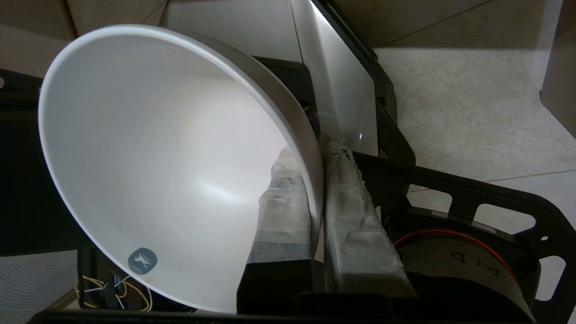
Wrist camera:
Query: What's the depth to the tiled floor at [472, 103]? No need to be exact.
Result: 56 cm
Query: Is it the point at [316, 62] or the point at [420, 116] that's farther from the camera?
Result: the point at [420, 116]
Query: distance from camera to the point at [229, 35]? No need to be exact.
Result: 46 cm
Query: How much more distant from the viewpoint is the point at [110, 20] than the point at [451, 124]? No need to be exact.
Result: 30 cm
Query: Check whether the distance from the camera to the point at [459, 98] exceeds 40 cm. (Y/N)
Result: Y
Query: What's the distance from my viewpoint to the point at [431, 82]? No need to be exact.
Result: 57 cm
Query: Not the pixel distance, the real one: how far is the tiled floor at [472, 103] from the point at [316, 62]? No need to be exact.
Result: 35 cm
